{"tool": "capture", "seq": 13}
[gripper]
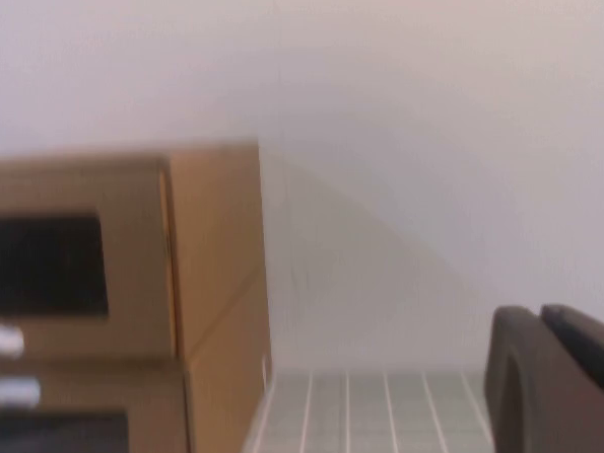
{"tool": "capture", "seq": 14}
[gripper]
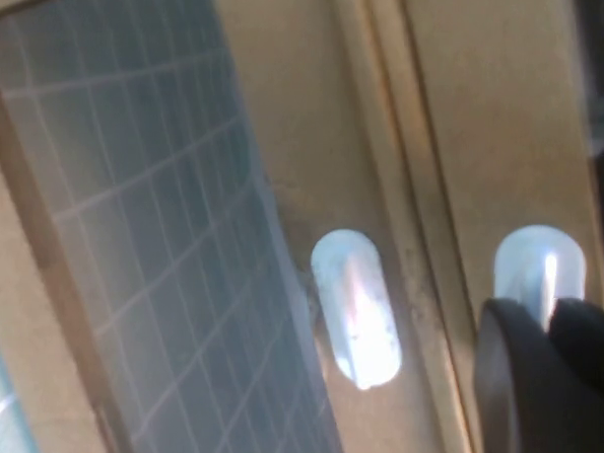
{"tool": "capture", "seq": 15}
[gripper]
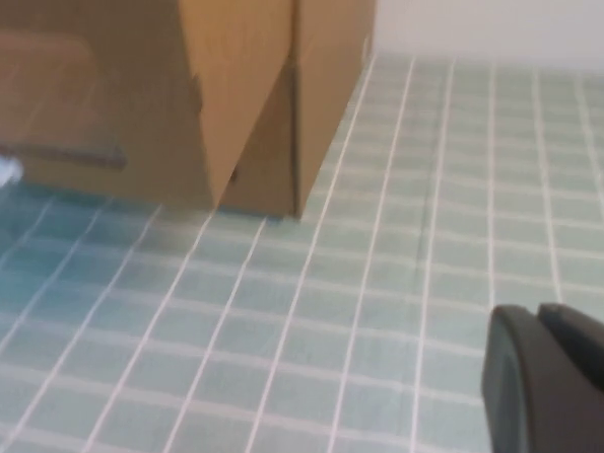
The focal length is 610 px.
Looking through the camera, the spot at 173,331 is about 43.5 centimeters away.
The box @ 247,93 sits 35.2 centimeters from the camera.
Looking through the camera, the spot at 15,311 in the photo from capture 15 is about 45.3 centimeters away.
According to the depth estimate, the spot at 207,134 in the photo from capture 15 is 30.3 centimeters from the camera.
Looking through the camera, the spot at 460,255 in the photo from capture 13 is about 78.0 centimeters away.
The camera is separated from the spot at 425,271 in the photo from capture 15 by 47.8 centimeters.
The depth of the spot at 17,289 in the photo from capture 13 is 45.3 centimeters.
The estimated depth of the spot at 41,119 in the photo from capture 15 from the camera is 31.9 centimeters.
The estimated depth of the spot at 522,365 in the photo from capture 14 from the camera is 8.6 centimeters.
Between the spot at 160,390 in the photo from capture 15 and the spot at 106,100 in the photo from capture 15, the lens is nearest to the spot at 106,100 in the photo from capture 15.
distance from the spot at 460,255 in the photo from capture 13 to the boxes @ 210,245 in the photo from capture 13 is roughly 37.0 centimeters
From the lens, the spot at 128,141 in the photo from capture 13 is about 80.5 centimeters away.
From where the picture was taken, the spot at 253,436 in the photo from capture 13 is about 63.8 centimeters away.
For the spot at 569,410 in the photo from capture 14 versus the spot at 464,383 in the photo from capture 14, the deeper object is the spot at 464,383 in the photo from capture 14.
